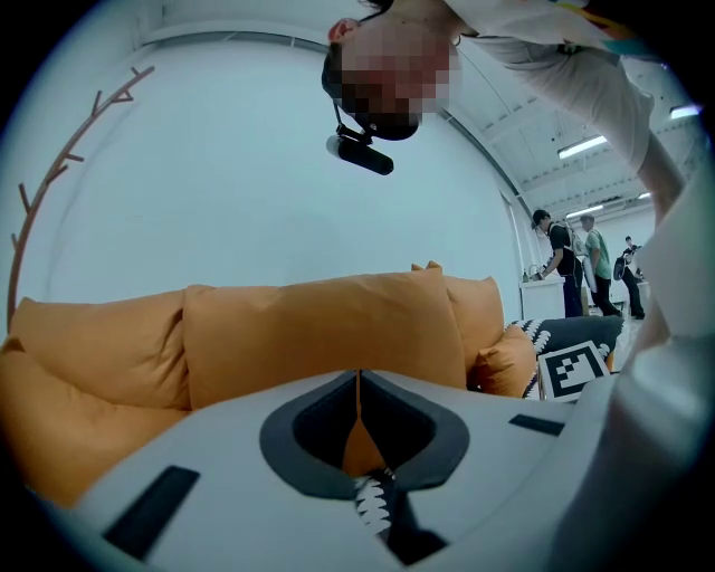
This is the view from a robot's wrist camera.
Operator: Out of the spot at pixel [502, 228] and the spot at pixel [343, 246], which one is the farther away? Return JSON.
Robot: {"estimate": "spot at pixel [502, 228]"}
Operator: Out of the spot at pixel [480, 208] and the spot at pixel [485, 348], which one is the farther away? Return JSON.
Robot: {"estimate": "spot at pixel [480, 208]"}
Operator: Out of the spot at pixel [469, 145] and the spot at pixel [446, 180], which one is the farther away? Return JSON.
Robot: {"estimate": "spot at pixel [469, 145]"}
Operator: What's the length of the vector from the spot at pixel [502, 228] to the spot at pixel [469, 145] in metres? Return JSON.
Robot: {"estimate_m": 1.163}
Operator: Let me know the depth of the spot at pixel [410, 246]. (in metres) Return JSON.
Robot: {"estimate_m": 0.670}
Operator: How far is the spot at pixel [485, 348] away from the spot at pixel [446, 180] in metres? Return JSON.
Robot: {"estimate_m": 1.085}
